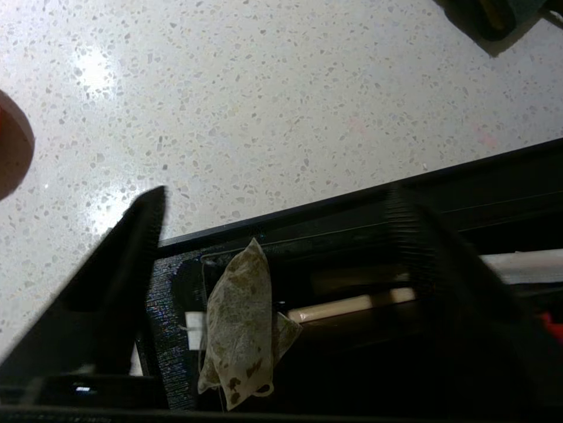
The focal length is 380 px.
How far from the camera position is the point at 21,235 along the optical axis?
0.197 meters

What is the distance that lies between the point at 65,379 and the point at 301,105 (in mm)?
213

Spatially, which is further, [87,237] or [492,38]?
[492,38]

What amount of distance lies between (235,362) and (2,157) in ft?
0.648

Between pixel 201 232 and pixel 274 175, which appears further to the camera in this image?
pixel 274 175

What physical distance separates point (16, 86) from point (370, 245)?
0.736 feet

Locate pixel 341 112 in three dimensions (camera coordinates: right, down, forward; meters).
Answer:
(0.038, -0.064, 0.248)

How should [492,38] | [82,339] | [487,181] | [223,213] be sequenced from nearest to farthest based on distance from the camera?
[82,339], [223,213], [487,181], [492,38]

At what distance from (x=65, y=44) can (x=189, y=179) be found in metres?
0.118

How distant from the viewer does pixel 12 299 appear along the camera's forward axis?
0.621 ft

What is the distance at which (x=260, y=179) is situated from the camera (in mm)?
228

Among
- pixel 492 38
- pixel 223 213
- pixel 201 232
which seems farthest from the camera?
pixel 492 38

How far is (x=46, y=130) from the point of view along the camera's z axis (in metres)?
0.211

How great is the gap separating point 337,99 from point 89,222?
0.560 ft

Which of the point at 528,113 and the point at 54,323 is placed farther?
the point at 528,113

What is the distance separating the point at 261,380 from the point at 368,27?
24.7cm

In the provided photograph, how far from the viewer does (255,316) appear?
0.105 m

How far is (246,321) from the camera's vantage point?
0.102 meters

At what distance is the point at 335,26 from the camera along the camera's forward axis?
26.0cm

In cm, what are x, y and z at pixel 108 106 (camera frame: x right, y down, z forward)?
(-10.6, -6.4, 22.1)

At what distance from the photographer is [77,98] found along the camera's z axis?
0.717 ft

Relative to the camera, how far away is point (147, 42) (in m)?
0.234

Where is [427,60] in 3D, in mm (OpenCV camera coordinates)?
(100, -105, 270)
